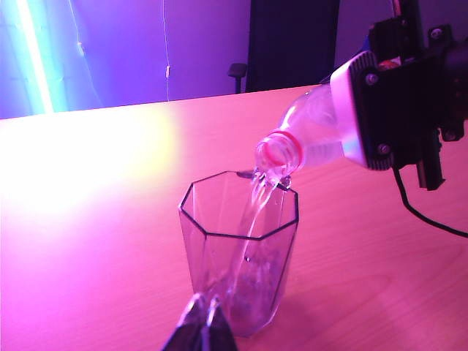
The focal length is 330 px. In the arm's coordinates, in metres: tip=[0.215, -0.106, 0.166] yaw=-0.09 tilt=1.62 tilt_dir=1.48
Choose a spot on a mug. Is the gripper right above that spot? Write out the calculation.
Mug: at (238, 249)
Spot straight below the gripper: below the picture
Offset right in the picture ≈ 0.007 m
Offset up in the picture ≈ 0.089 m
Picture right, in the arm's axes = (cos(yaw), sin(yaw)) = (cos(-0.09), sin(-0.09)) = (0.996, -0.090)
Picture up, in the arm's axes = (-sin(yaw), cos(yaw)) = (0.090, 0.996)
Move = offset right × picture right + offset up × picture up = 0.007 × (0.996, -0.090) + 0.089 × (0.090, 0.996) = (0.015, 0.088) m
New position = tip + move = (0.215, -0.106) + (0.015, 0.088) = (0.230, -0.018) m
Distance to move = √(0.015² + 0.088²) = 0.089 m
Lined up (within 0.02 m)? 0.089 ≥ 0.02, so no
